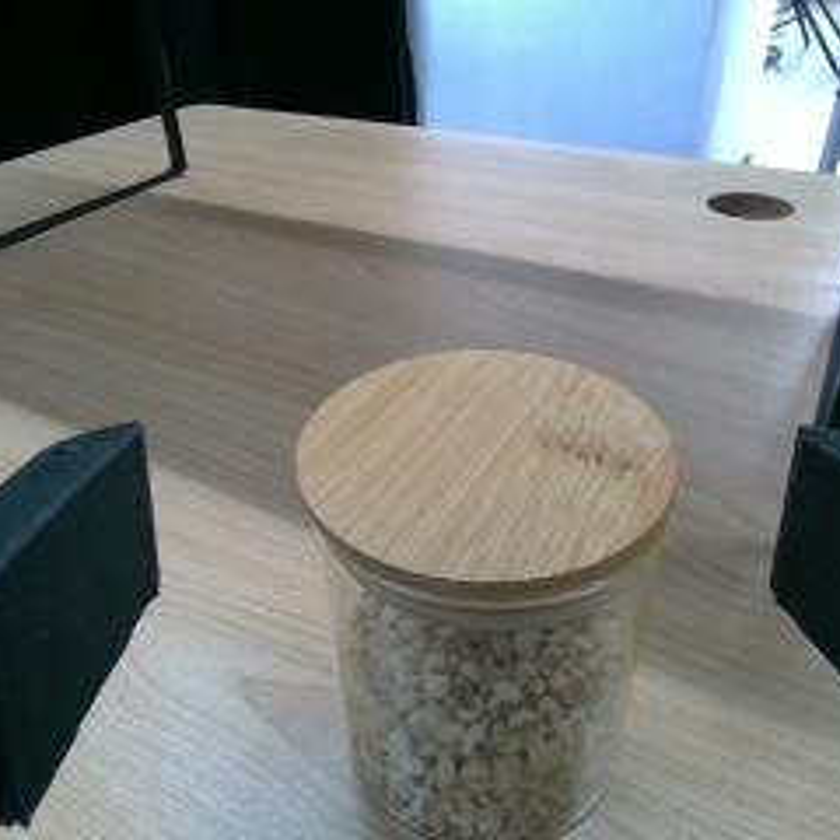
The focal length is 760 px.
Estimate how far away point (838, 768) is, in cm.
16.9
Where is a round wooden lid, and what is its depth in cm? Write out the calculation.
Location: (488, 463)
Endpoints: (299, 477), (673, 477)
Size in the image = 673 − 299 = 374 px
Actual size ≈ 6.3 cm
Depth = focal length × actual size / size in the image = 760 × 6.3 / 374 = 12.8 cm
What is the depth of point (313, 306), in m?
0.373
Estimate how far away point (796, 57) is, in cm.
349.7
